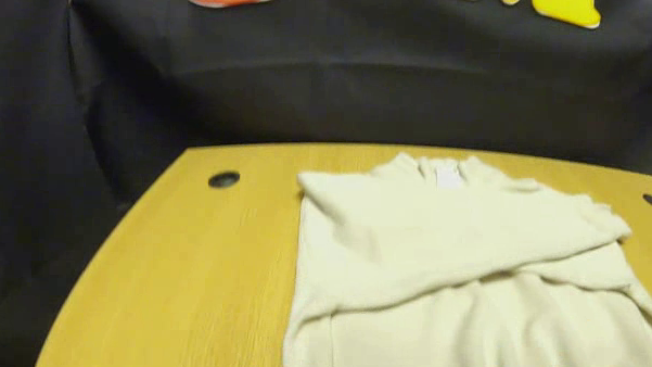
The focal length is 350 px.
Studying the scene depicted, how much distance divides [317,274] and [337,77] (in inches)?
16.17

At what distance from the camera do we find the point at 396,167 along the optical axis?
0.513m

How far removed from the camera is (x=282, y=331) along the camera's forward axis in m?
0.272

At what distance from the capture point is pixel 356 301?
0.921 feet

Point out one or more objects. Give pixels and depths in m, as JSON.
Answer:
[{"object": "worktop", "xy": [153, 295], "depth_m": 0.321}]

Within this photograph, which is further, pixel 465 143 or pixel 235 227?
pixel 465 143

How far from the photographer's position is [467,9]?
485 millimetres

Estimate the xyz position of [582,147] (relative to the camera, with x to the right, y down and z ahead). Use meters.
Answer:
(0.514, -0.119, 0.581)

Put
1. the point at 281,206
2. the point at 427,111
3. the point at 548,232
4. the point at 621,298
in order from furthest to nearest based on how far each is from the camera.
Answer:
the point at 427,111 → the point at 281,206 → the point at 548,232 → the point at 621,298

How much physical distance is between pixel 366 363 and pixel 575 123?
25.42 inches

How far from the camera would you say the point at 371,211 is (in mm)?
384

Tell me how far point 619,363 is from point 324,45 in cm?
63.7

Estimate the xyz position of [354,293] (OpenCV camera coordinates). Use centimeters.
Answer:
(2.3, 10.9, 28.9)

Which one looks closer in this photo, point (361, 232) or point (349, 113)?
point (361, 232)

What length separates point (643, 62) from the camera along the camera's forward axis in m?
0.440

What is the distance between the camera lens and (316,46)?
564 millimetres

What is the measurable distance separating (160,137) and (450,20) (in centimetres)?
60.6

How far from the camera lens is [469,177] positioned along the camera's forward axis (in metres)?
0.483
